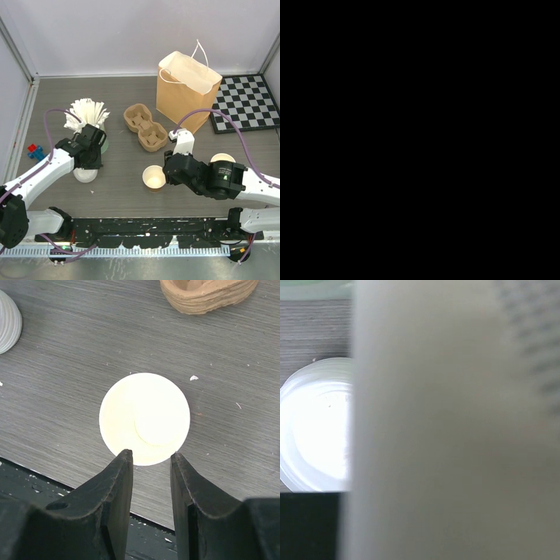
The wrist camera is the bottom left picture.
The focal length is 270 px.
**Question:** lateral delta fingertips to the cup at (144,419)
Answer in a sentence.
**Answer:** The left/right gap between the gripper fingers and the cup at (144,419) measures 1.1 centimeters to the left.

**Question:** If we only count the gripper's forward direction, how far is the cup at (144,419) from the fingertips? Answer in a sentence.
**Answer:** Looking down the gripper's axis, the fingertips are behind the cup at (144,419) by 14.2 centimeters.

